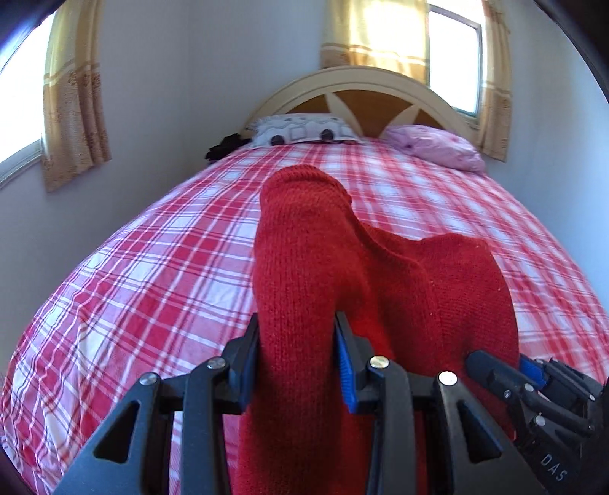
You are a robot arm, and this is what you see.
Relative to the camera, the spot at pixel <279, 389> sits at a depth of 0.08m.
Relative to the camera, the spot at pixel <203, 236> sits at a depth of 0.42m.
Relative to the camera, the spot at pixel <161, 276> sits at a depth of 0.33m.
Relative to the camera, the spot at pixel <429, 214> sits at a depth of 0.52m.
Relative to the camera, the spot at pixel <454, 404> sits at a depth of 0.05m.
Relative to the camera, the spot at pixel <264, 97> sits at a depth of 1.41m.
